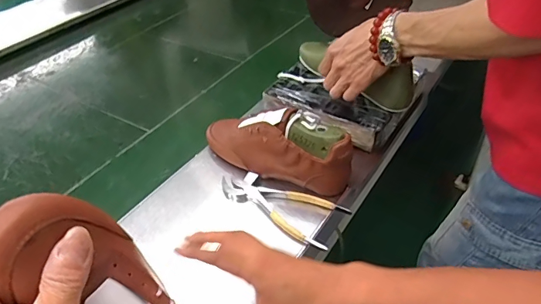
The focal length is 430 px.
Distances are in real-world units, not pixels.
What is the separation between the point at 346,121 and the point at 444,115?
39.33 inches

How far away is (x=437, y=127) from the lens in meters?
1.594

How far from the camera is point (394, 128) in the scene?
27.34 inches

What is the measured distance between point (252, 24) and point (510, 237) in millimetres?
1271

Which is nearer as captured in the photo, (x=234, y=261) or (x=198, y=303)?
(x=234, y=261)

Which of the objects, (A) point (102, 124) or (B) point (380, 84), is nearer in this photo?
(B) point (380, 84)

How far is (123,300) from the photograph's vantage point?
0.296 meters

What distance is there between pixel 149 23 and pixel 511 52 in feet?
3.453

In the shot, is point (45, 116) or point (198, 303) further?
point (45, 116)

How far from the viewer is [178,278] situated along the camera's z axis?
1.959ft

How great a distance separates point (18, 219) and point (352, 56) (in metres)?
0.500

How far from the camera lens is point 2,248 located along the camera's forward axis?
9.47 inches

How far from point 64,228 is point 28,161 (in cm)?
61.0

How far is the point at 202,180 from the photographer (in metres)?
0.661

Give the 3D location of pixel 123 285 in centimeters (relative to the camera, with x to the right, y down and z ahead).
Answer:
(-10.2, 9.3, 29.8)

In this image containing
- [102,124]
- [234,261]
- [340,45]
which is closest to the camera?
[234,261]

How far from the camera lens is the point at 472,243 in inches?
26.44

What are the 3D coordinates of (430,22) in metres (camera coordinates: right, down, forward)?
(0.193, -0.157, 0.521)

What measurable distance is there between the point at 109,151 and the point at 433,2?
986 millimetres

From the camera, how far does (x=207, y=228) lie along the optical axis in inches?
24.61

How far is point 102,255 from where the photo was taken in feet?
0.953

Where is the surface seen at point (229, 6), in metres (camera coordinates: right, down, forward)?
(-0.160, -0.563, 1.663)

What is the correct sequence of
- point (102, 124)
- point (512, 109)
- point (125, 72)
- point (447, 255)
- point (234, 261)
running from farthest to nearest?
point (125, 72)
point (102, 124)
point (447, 255)
point (512, 109)
point (234, 261)
